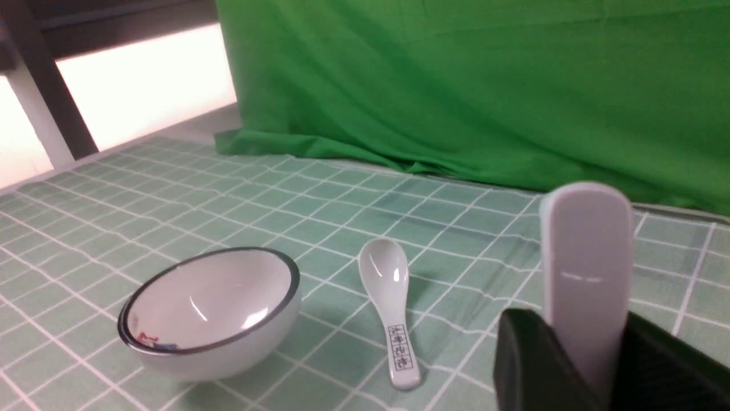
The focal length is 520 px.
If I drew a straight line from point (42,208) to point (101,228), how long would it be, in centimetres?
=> 14.2 centimetres
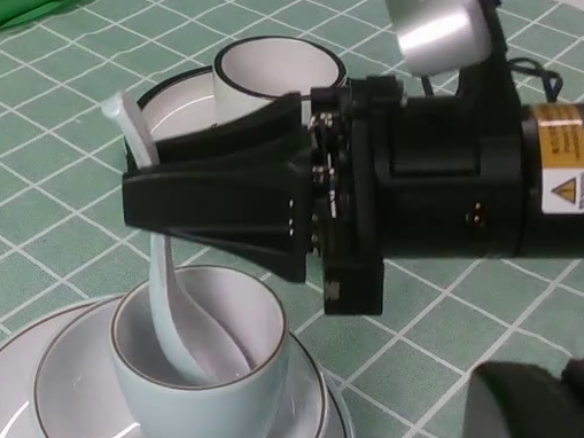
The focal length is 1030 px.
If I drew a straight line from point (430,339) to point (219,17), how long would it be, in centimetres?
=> 38.5 centimetres
